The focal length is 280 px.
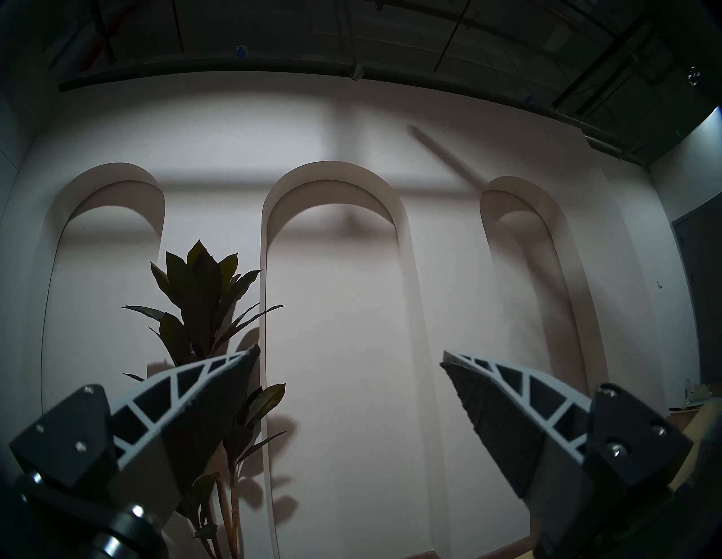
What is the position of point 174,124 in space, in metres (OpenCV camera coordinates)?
(-1.079, -0.914, 1.461)

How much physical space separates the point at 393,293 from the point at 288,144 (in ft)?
3.513

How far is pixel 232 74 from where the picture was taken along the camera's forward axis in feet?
5.469

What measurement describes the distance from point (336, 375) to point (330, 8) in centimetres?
381.8

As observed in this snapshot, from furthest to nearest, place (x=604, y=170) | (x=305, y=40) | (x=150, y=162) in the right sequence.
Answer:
(x=305, y=40) → (x=604, y=170) → (x=150, y=162)

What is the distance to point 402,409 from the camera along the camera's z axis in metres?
1.404

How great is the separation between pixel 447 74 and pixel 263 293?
90.35 inches

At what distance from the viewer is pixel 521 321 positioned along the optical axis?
1.702m

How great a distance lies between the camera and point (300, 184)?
1.684m

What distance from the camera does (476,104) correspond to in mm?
2039

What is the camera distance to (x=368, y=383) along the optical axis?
4.650ft

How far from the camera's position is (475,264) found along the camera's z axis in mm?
1540

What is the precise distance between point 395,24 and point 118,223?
3698 mm

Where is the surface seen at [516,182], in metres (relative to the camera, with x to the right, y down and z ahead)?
(1.192, -0.697, 1.895)

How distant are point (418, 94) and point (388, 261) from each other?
4.371 ft

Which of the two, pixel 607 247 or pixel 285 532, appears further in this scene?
pixel 607 247

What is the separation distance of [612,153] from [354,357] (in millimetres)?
3906

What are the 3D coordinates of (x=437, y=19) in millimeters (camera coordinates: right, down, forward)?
(1032, -3213, 2845)

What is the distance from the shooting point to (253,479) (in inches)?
40.22

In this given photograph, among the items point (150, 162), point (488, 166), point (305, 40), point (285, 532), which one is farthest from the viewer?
point (305, 40)

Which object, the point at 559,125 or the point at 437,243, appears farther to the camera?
the point at 559,125

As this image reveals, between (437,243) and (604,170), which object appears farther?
(604,170)

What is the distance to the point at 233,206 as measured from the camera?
4.490 feet
